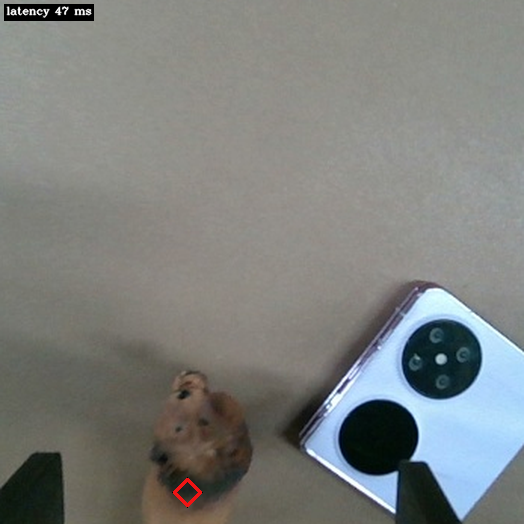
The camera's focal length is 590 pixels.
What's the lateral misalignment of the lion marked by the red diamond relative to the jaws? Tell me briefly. Roughly 1.4 cm to the left for the lion marked by the red diamond.
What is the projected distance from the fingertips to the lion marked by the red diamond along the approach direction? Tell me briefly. Looks like 1.4 cm.
